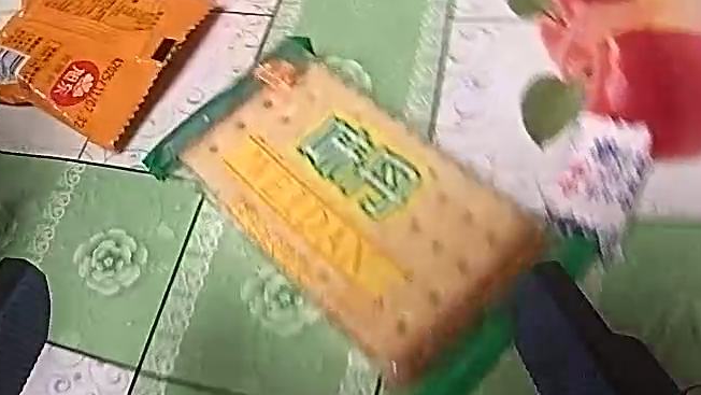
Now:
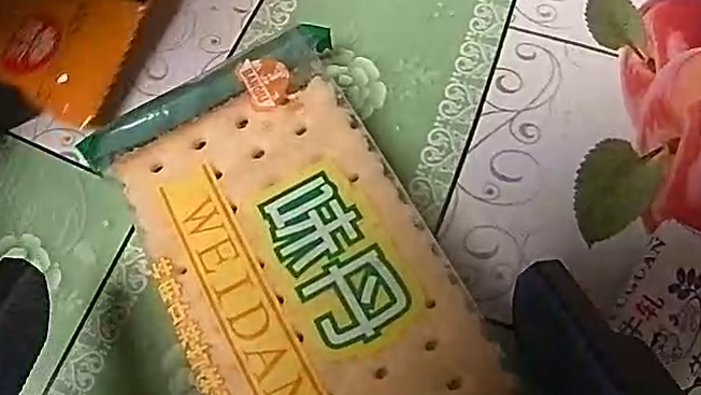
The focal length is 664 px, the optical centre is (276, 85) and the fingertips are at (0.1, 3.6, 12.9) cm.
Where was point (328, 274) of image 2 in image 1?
[359, 175]
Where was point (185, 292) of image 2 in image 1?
[260, 217]
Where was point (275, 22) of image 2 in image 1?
[277, 44]
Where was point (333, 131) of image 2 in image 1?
[335, 92]
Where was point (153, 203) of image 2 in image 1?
[219, 170]
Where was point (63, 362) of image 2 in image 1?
[160, 313]
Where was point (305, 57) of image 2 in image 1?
[302, 56]
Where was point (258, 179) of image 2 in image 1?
[291, 133]
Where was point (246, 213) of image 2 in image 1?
[289, 156]
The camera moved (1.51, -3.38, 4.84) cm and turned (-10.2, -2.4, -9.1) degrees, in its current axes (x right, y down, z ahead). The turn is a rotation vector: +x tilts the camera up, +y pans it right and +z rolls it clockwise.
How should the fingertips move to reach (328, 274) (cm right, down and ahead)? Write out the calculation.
Match in image 1: (359, 175)
Lens distortion: small
Corrected for the turn = (359, 175) rotated by (10.2, 2.4, 9.1) degrees = (381, 71)
Parallax in y = 71 - 274 = -203 px
Pixels from centre = 71 - 85 = -14 px
Depth = (focal length × move down - pixels from centre × move ahead) / parallax = (664 × (-3.38) - (-14) × 4.84) / (-203) = (-2244.32 - (-67.76)) / (-203) = -2176.56 / (-203) = 10.7 cm
Right of the camera = (x - centre x) × depth / focal length = (328 - 276) × 10.7 / 664 = 0.8 cm
Down from the camera = (y - centre y) × depth / focal length = (274 - 85) × 10.7 / 664 = 3.0 cm
From the fingertips = (right, down, depth) - fingertips = (0.8, 3.0, 10.7) - (0.1, 3.6, 12.9) = (0.7, -0.6, -2.2) cm
Between the fingers? maybe
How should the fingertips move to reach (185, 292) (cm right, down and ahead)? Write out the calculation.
Match in image 1: (260, 217)
Lens distortion: small
Corrected for the turn = (260, 217) rotated by (10.2, 2.4, 9.1) degrees = (277, 96)
Parallax in y = 96 - 292 = -196 px
Pixels from centre = 96 - 85 = 11 px
Depth = (focal length × move down - pixels from centre × move ahead) / parallax = (664 × (-3.38) - 11 × 4.84) / (-196) = (-2244.32 - 53.24) / (-196) = -2297.56 / (-196) = 11.7 cm
Right of the camera ≈ -1.7 cm
Down from the camera ≈ 3.8 cm
From the fingertips = (right, down, depth) - fingertips = (-1.7, 3.8, 11.7) - (0.1, 3.6, 12.9) = (-1.8, 0.2, -1.2) cm
Between the fingers? yes
